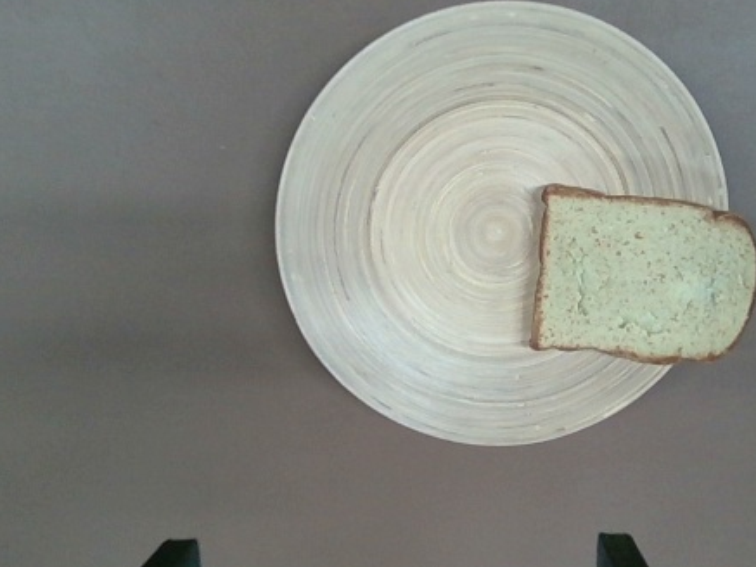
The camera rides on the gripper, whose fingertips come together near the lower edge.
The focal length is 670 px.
To bring the fingertips to the bread at <649, 279>, the gripper must move 0.146 metres right, 0.049 metres up and 0.288 metres forward.
Viewed through the wrist-mounted camera, the plate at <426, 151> is displaced vertically from the gripper's boresight by 0.135 metres up.
The picture puts the plate at a depth of 0.459 metres.
